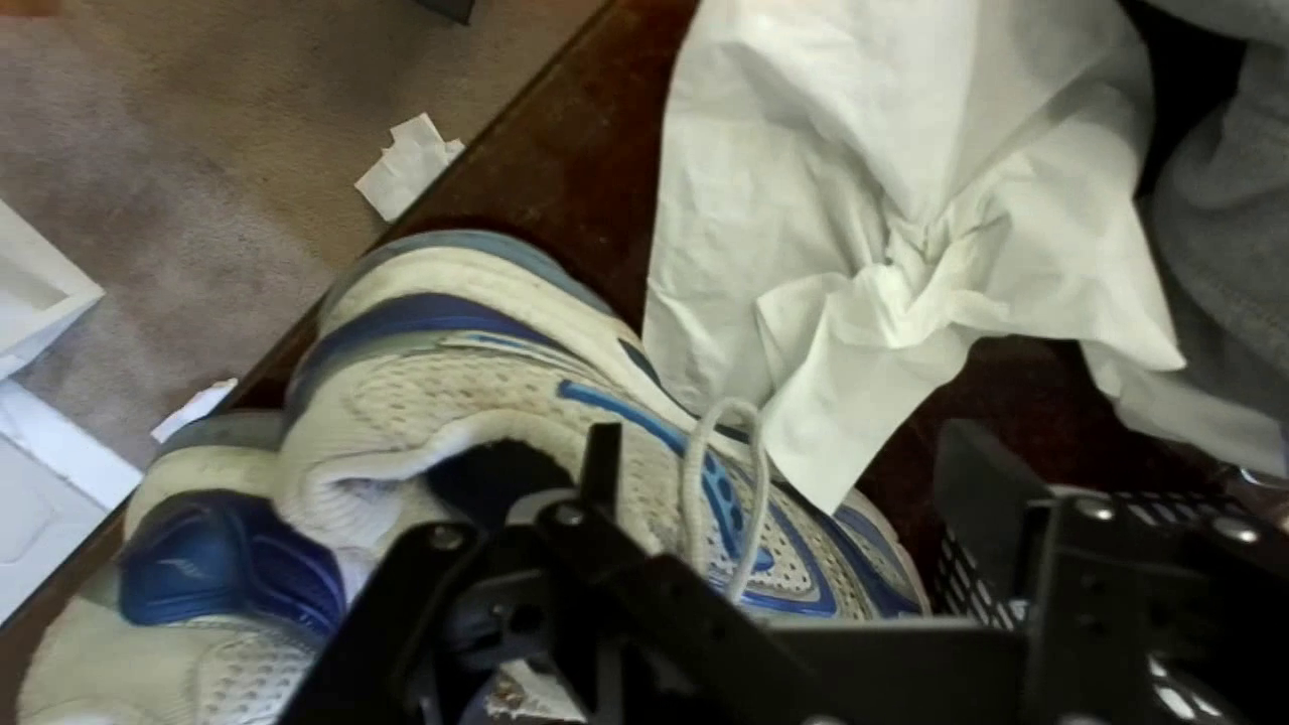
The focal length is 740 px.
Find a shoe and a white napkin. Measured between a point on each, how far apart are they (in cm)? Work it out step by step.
Shoe: at (471, 355), depth ≈ 18.1 cm
White napkin: at (906, 137), depth ≈ 20.0 cm
Difference across the image ≈ 12.8 cm
Depth difference = 20.0 - 18.1 = 1.9 cm
Straight-line distance = √(difference across the image² + depth difference²) = √(12.8² + 1.9²) = 12.9 cm
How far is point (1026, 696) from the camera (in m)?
0.07
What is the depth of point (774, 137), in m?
0.22
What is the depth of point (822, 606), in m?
0.24
